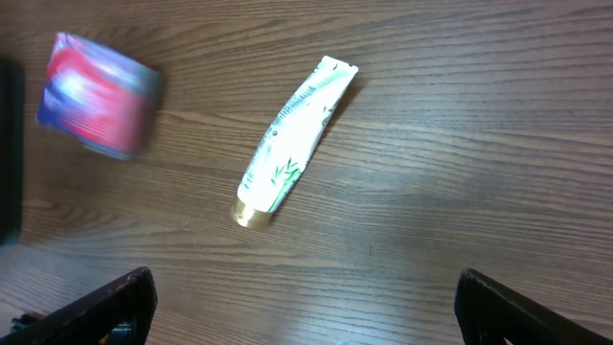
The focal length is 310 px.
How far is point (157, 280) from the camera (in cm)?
44.7
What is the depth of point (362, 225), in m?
0.352
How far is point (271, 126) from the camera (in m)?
0.344
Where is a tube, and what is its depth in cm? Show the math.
Position in the image: (285, 148)
Edge pixels: (244, 226), (334, 59)
Span in the image = √((334 - 244)² + (226 - 59)²) = 190 px
Actual span ≈ 20.8 cm
Distance = focal length · actual span / span in the image = 310 · 20.8 / 190 = 33.9 cm
